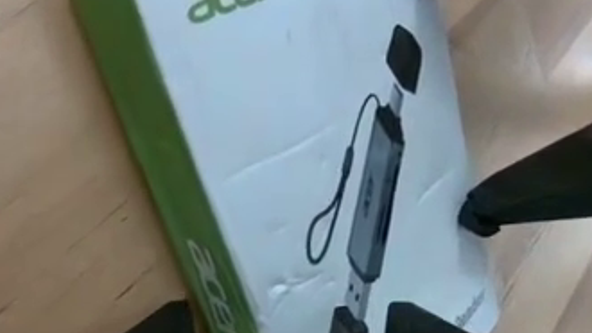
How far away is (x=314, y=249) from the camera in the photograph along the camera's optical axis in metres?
0.108

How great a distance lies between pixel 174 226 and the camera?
0.101m

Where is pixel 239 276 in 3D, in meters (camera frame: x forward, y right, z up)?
(0.096, -0.010, -0.019)

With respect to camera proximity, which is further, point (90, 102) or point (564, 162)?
point (564, 162)

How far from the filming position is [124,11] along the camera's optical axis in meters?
0.085

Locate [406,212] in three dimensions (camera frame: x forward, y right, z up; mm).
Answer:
(134, 25, -11)

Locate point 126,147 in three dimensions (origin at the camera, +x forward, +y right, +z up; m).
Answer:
(0.100, -0.029, 0.003)

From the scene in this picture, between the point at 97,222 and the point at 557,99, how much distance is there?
0.194 metres

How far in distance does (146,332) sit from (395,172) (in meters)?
0.067

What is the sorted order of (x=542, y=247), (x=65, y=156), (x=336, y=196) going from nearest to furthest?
(x=65, y=156), (x=336, y=196), (x=542, y=247)

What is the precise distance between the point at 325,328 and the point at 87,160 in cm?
5.4

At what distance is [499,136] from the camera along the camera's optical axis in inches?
7.80

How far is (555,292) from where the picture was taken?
0.238 meters

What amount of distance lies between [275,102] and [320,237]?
0.027 meters

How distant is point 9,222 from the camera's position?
85mm

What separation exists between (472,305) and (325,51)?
0.089 metres

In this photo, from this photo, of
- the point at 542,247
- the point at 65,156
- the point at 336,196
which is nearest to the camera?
the point at 65,156

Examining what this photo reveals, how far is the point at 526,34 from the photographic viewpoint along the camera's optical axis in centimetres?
21.3

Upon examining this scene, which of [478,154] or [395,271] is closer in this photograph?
[395,271]

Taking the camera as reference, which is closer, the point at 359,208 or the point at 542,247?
the point at 359,208

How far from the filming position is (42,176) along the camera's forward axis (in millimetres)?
89

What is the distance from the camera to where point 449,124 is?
0.152 m
